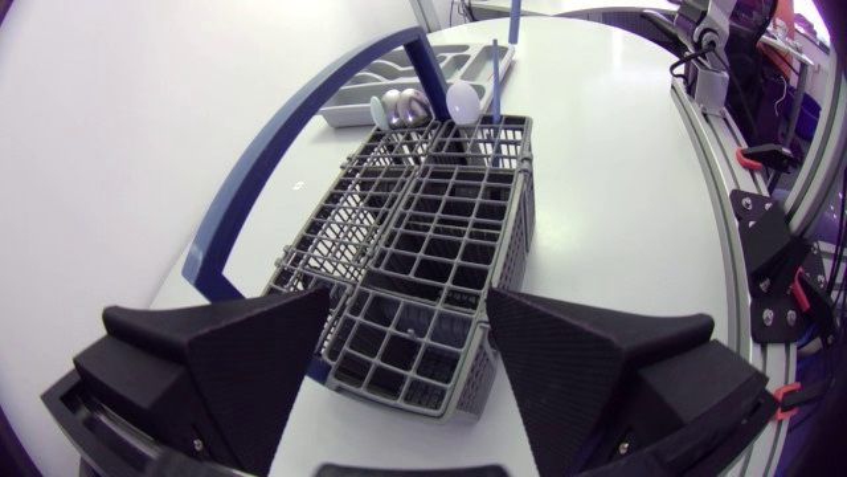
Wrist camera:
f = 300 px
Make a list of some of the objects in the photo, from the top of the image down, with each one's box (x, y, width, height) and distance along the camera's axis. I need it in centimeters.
1. metal spoon: [397, 89, 34, 38], 24.8 cm
2. metal spoon: [381, 89, 23, 40], 25.0 cm

